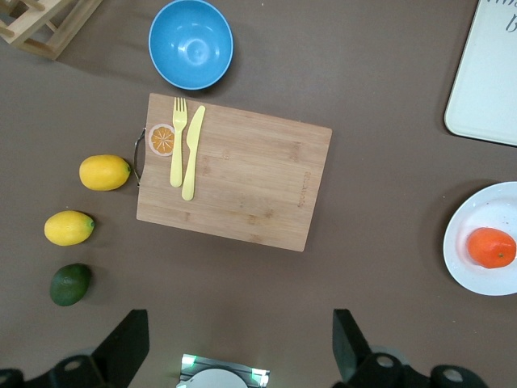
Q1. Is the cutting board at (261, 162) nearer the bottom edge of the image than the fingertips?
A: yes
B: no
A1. B: no

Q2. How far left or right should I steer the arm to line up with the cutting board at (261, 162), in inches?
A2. 0.4 inches right

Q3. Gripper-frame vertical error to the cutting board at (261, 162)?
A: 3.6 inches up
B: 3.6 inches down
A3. A: 3.6 inches up

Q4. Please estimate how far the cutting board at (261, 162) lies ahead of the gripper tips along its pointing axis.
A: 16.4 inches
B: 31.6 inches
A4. A: 16.4 inches

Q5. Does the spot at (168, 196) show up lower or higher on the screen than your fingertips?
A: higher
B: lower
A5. A: higher

